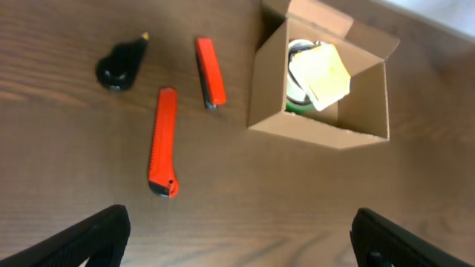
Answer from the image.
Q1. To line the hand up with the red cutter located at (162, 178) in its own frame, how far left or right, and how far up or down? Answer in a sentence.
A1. It's 9.5 cm to the left and 10.9 cm down.

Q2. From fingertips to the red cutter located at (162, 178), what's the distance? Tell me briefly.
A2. Something like 22.5 cm.

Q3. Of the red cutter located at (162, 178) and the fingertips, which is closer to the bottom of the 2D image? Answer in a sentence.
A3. The fingertips are nearer the bottom of the 2D image than the red cutter located at (162, 178).

